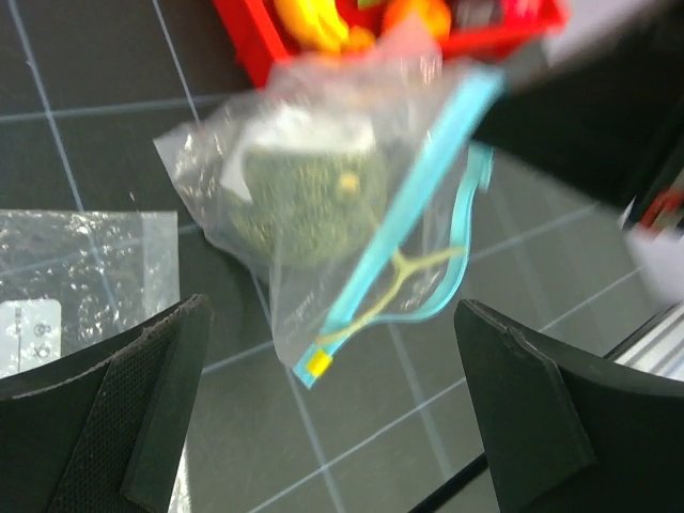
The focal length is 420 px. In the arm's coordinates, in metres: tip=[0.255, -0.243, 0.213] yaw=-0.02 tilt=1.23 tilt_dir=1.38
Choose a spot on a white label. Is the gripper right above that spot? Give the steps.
White label: at (29, 323)
Spot straight below the gripper: (222, 356)
Gap right in the picture ≈ -0.125 m
Gap up in the picture ≈ 0.015 m
Picture right, in the arm's axes = (cos(yaw), sin(yaw)) = (cos(-0.02), sin(-0.02)) = (1.000, -0.020)
Picture up, in the arm's axes = (-sin(yaw), cos(yaw)) = (0.020, 1.000)
Move = gap right · picture right + gap up · picture up = -0.125 · (1.000, -0.020) + 0.015 · (0.020, 1.000) = (-0.125, 0.017) m
Goal = tip + move = (0.255, -0.243) + (-0.125, 0.017) = (0.130, -0.226) m
Distance to move = √((-0.125)² + 0.017²) = 0.126 m
Lined up (within 0.02 m)? 0.126 ≥ 0.02, so no
